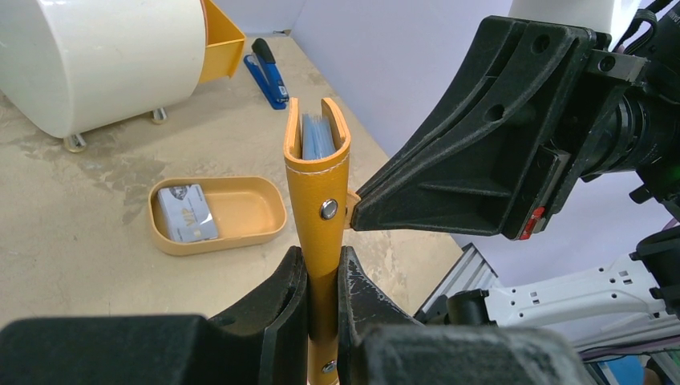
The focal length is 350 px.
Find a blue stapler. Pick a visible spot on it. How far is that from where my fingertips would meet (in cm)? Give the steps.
Where the fingertips would meet: at (327, 254), depth ≈ 14.8 cm
Blue stapler: at (261, 63), depth ≈ 71.4 cm
Forward = object depth - fingertip depth = 71.4 - 14.8 = 56.6 cm
Right of the fingertips ≈ -16.7 cm
Down from the fingertips ≈ -29.9 cm
Straight-line distance = sqrt(forward^2 + right^2 + down^2) = sqrt(56.6^2 + (-16.7)^2 + (-29.9)^2) = 66.2 cm
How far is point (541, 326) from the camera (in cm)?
46.9
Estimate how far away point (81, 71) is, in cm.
33.6
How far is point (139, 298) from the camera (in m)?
0.410
